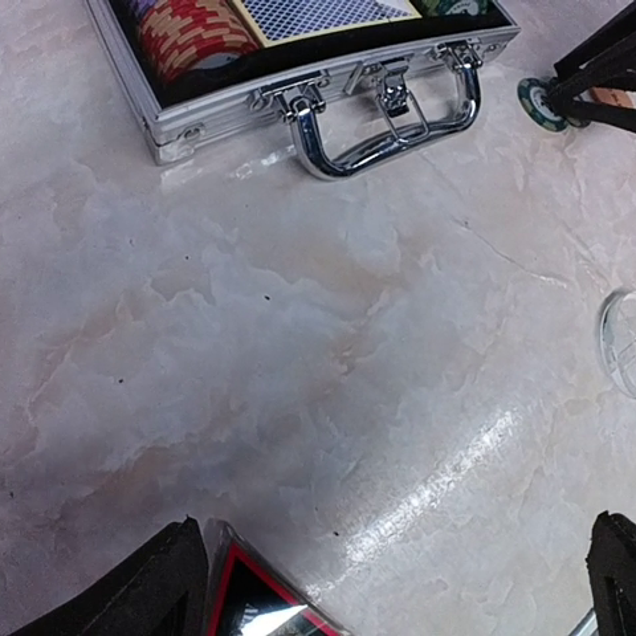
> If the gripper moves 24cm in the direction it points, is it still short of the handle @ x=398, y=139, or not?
no
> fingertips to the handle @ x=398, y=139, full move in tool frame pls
0.3cm to the right, 7.1cm up, 14.7cm forward
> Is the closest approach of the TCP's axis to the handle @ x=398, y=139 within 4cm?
no
